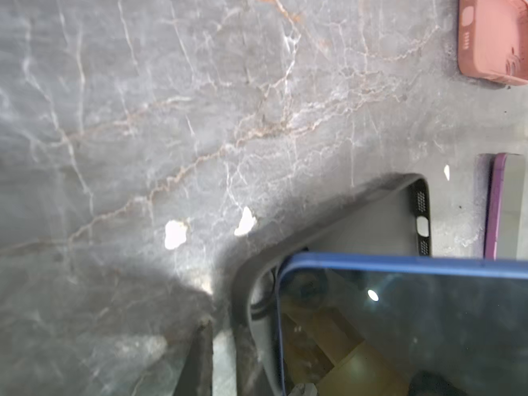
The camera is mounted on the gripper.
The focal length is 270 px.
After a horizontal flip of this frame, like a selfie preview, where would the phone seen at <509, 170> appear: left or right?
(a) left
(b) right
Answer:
(a) left
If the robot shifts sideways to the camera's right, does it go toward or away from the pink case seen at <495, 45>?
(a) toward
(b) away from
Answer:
(a) toward
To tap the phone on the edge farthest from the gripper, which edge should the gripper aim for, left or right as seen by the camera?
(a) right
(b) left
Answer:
(a) right
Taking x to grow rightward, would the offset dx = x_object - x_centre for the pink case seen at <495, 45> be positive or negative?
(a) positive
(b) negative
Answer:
(a) positive
